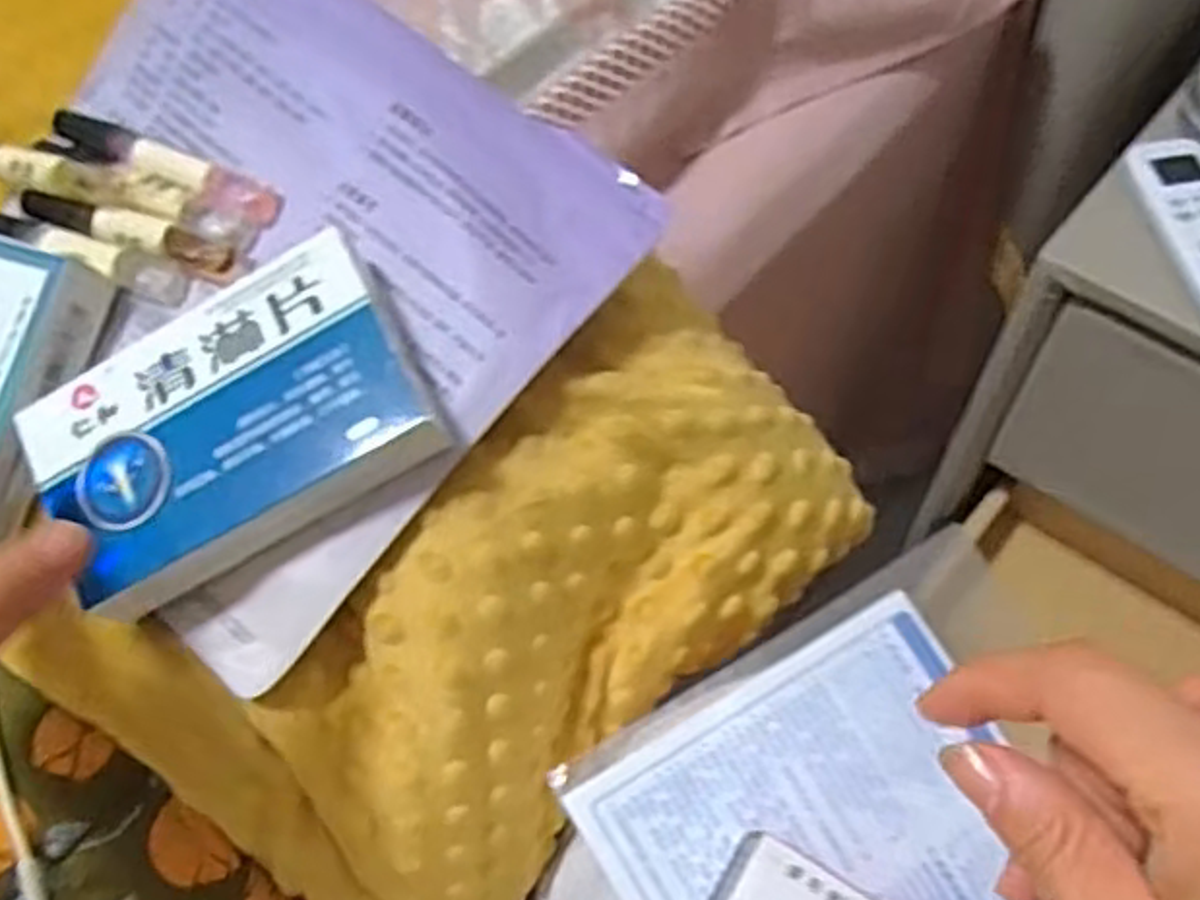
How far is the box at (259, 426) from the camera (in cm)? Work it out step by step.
Endpoints: (44, 512), (394, 316)
Actual span ≈ 13.9 cm
Apparent span = √((394 − 44)² + (512 − 316)²) = 401 px
Focal length ≈ 1080 px
Depth = focal length × actual span / apparent span = 1080 × 13.9 / 401 = 37.4 cm
